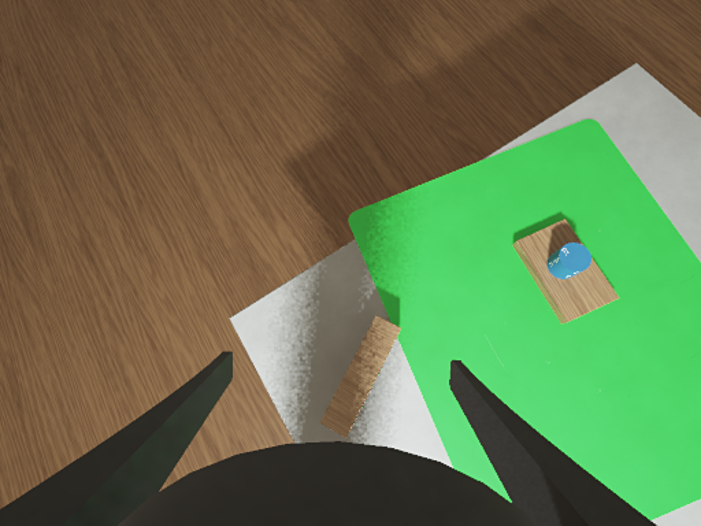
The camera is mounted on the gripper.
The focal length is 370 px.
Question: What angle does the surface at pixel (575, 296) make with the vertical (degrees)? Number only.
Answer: 90

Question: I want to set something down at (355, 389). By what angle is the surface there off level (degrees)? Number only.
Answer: 0

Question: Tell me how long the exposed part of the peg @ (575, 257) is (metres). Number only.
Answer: 0.037

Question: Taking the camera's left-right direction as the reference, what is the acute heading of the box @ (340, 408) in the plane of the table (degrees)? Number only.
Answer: 61

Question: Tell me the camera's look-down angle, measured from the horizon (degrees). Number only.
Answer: 73

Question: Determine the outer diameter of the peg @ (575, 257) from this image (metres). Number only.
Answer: 0.037

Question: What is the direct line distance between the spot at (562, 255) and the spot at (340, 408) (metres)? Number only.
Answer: 0.325

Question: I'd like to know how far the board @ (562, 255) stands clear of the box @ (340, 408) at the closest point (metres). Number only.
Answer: 0.194

